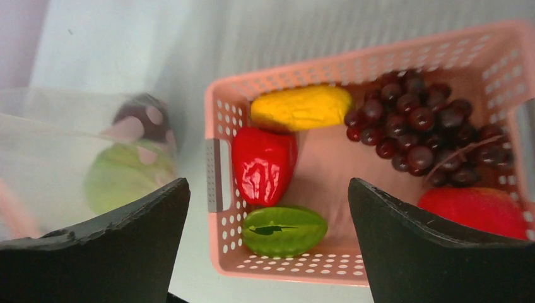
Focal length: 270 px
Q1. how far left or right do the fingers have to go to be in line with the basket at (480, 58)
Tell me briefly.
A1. I'd say 20.3 centimeters right.

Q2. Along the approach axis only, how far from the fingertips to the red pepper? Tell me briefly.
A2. Looks like 10.6 centimeters.

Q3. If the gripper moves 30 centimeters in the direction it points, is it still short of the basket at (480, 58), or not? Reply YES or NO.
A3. NO

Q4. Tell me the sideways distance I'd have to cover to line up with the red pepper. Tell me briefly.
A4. 0.5 centimeters left, approximately.

